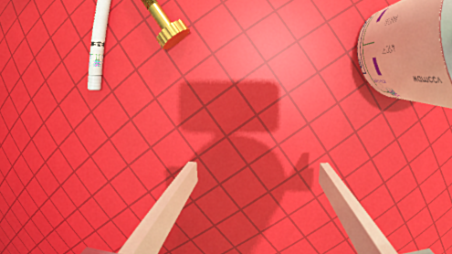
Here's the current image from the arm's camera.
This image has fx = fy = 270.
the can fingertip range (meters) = 0.127
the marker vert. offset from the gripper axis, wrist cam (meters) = up by 0.107
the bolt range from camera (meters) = 0.166
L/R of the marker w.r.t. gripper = left
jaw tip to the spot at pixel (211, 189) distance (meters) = 0.066
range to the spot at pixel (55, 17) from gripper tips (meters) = 0.229
